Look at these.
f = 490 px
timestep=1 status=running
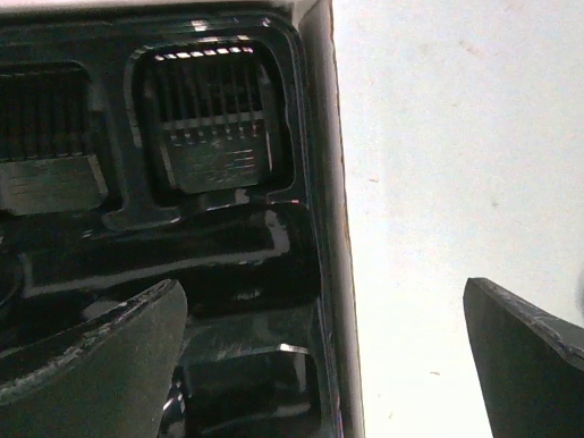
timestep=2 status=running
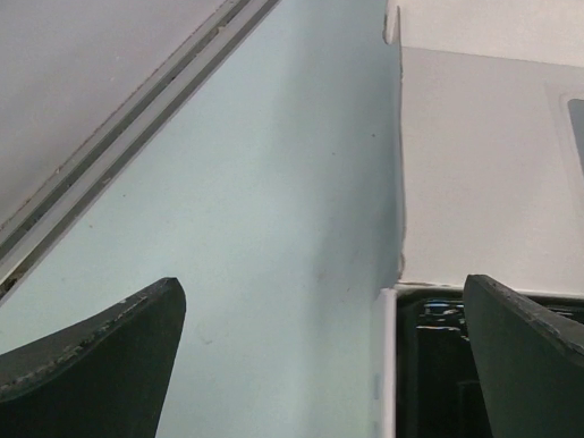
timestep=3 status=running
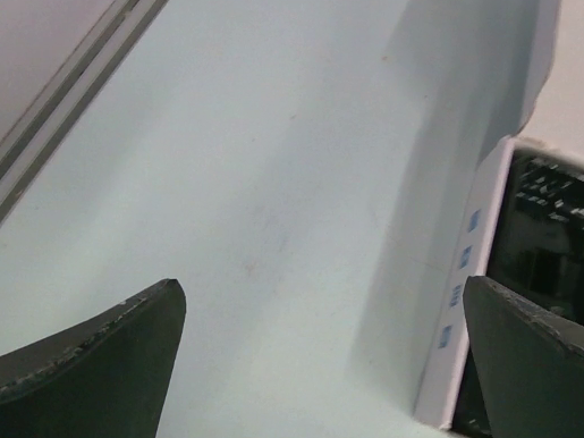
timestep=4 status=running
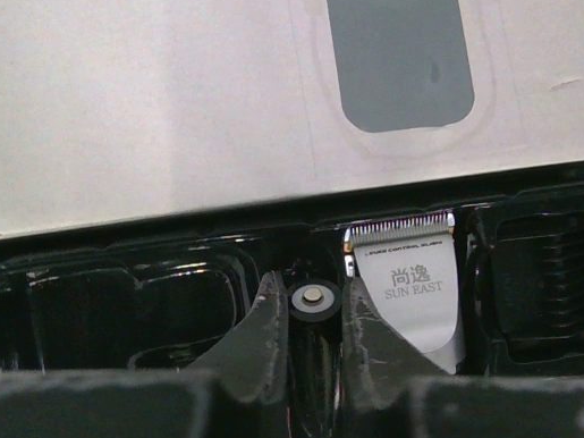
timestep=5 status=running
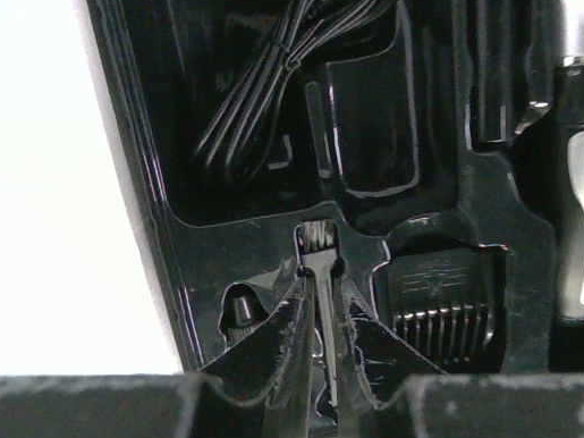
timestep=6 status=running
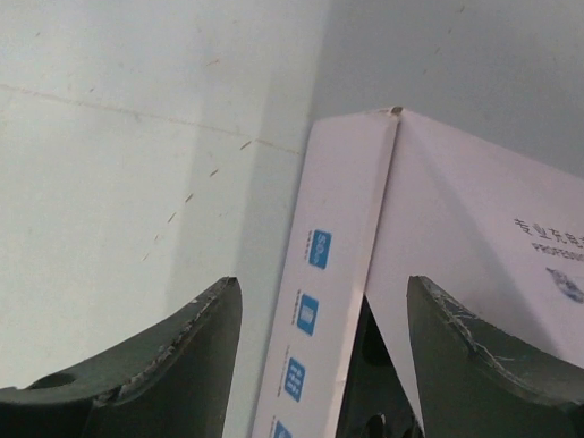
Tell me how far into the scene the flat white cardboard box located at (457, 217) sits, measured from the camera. about 16 centimetres
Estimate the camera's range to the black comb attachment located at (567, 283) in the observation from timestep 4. about 17 centimetres
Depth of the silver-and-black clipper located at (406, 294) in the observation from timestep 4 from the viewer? about 18 centimetres
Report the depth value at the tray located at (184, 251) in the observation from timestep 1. about 20 centimetres
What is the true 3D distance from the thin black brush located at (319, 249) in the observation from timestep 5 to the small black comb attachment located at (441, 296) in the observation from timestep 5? about 6 centimetres
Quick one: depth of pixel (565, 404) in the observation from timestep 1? about 8 centimetres
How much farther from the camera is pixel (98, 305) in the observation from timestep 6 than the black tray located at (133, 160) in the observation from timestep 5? 4 centimetres
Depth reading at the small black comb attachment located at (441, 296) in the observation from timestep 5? about 19 centimetres
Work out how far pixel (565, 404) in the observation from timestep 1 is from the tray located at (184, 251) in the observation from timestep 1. about 15 centimetres
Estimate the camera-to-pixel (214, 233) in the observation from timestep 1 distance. about 20 centimetres
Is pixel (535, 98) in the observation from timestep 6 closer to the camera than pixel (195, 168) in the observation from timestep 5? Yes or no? no
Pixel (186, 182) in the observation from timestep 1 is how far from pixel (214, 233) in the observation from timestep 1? about 2 centimetres
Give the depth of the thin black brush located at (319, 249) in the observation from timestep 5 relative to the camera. about 17 centimetres
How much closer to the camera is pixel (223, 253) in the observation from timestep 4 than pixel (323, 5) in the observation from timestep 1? 5 centimetres
